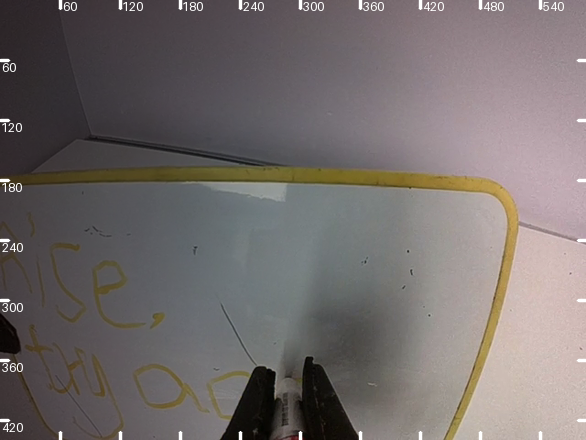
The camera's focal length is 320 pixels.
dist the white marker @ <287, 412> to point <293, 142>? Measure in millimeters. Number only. 465
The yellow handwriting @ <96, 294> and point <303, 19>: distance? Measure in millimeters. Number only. 403
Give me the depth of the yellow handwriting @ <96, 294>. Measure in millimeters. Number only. 134
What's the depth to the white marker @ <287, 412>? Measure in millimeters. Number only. 72
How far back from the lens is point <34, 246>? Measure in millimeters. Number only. 133
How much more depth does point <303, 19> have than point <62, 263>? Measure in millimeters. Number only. 233
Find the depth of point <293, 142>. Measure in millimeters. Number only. 502
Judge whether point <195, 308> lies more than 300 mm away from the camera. no
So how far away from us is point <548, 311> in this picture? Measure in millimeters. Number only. 274
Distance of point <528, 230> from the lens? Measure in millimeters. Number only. 376
